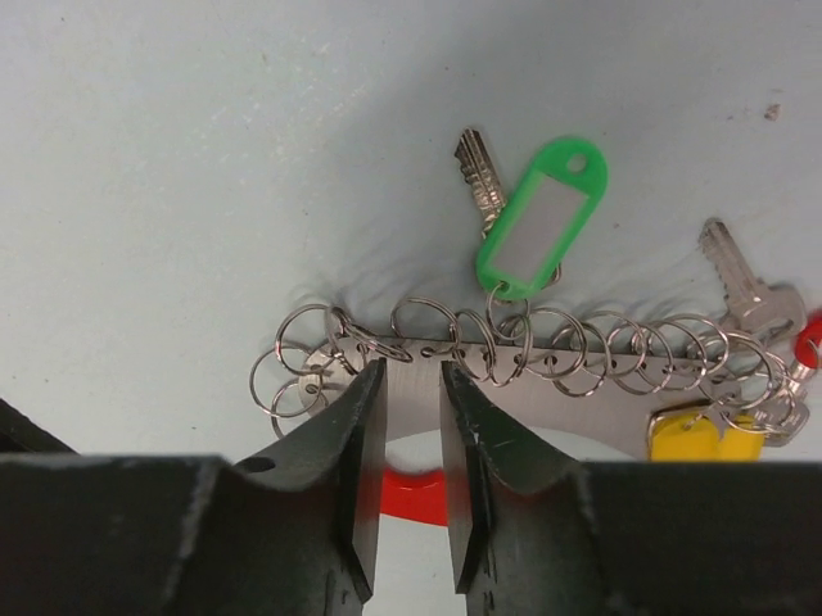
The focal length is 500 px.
Is the hand placed to the left of the green tag? Answer: yes
Which horizontal direction in the frame should the gripper slide to line up with the silver key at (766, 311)? Answer: right
As seen in the frame, should the green tag be carried up or down to reach the silver key? Answer: down
